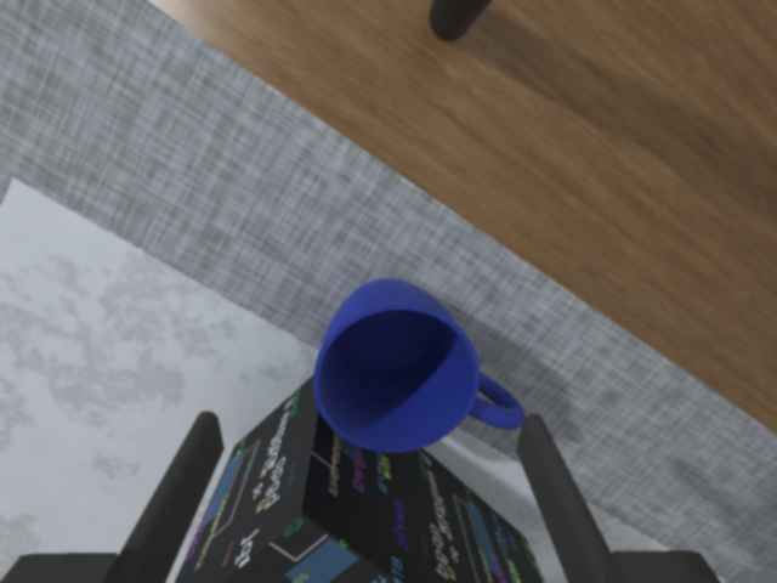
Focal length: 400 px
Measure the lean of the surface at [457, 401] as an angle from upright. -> 2 degrees.
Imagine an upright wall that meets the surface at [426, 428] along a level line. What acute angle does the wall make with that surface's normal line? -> 88 degrees.
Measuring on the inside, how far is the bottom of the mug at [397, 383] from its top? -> 6.0 centimeters.
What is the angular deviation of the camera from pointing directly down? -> 18 degrees.
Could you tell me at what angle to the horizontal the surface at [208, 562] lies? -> 90 degrees.
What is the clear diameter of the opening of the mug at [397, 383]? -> 6.6 centimeters.
